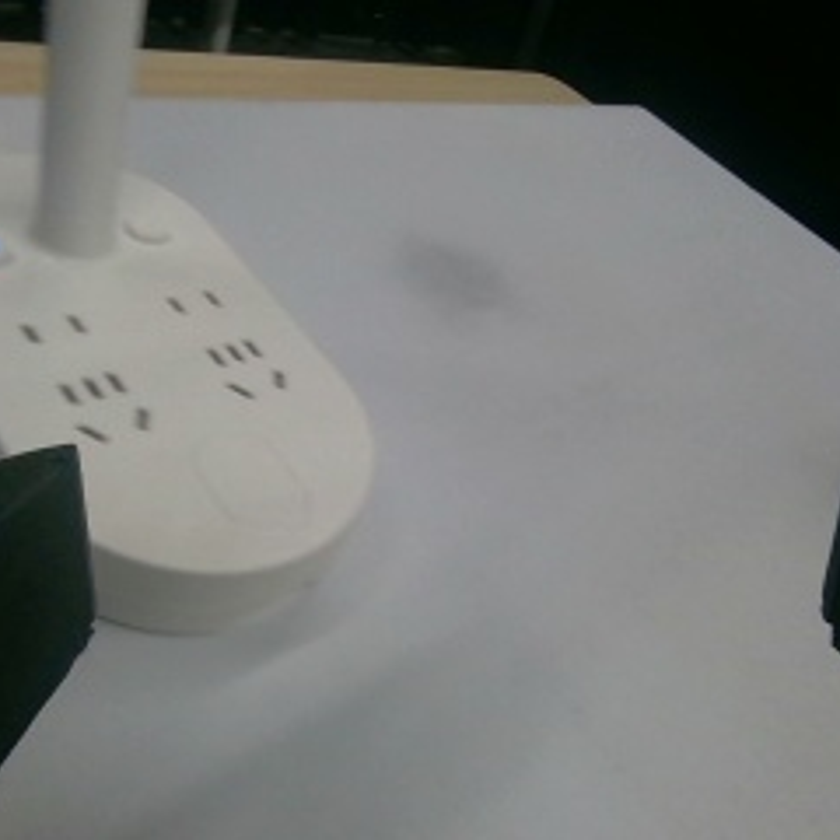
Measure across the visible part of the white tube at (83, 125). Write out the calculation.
True span: about 2.1 cm
Edges: (44, 121), (124, 130)
Span in pixels = sqrt((124 - 44)^2 + (130 - 121)^2) = 81 px
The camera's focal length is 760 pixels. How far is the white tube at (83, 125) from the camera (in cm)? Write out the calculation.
Depth = focal length * true span / span in pixels = 760 * 2.1 / 81 = 19.7 cm
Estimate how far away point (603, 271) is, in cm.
42.0
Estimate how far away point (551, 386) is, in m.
0.329
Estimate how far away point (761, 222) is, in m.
0.558
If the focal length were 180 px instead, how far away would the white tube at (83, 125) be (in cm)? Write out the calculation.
Depth = focal length * true span / span in pixels = 180 * 2.1 / 81 = 4.7 cm
